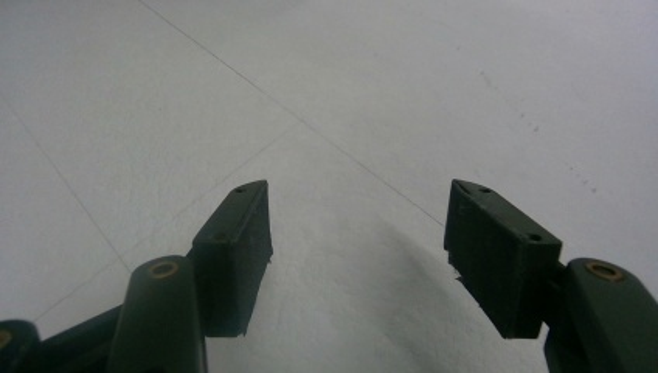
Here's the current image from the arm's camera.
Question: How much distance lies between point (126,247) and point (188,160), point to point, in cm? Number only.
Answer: 4.3

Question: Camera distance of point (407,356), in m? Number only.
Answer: 0.108

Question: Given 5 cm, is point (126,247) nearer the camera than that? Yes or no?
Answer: No

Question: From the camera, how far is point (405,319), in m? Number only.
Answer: 0.114

